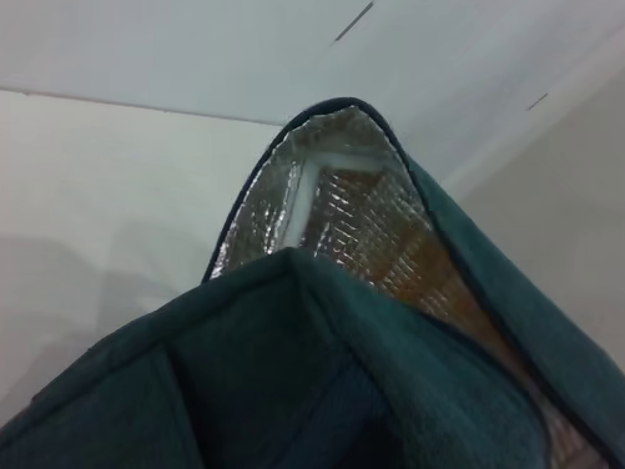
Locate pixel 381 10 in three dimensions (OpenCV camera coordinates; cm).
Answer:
(5.6, -18.5, 62.6)

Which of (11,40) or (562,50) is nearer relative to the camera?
(11,40)

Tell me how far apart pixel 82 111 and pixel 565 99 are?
1.01m

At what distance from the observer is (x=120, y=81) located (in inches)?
19.80

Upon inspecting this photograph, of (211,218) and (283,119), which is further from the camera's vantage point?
(283,119)

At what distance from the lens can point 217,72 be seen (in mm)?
565

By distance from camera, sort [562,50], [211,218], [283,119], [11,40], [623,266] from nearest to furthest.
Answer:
1. [11,40]
2. [211,218]
3. [283,119]
4. [562,50]
5. [623,266]

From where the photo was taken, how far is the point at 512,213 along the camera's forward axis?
1488 millimetres

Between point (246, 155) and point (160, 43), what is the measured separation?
165 mm

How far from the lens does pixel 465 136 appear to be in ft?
3.72

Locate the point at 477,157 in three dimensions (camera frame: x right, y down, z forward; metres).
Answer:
(0.278, -0.130, 1.297)

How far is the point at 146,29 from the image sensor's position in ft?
1.53

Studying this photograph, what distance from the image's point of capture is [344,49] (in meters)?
0.65

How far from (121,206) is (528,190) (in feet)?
3.75

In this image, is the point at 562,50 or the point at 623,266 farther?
the point at 623,266

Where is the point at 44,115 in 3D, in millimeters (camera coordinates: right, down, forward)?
(-164, -73, 458)

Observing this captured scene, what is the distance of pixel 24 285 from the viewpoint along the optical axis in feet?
1.18

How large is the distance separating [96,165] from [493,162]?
105.5 centimetres

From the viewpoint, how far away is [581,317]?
148.8cm

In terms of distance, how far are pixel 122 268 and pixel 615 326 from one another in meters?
1.25

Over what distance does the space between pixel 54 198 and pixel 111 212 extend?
39 mm

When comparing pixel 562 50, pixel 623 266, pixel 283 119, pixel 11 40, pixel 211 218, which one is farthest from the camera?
pixel 623 266

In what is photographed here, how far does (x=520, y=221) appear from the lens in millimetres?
1484
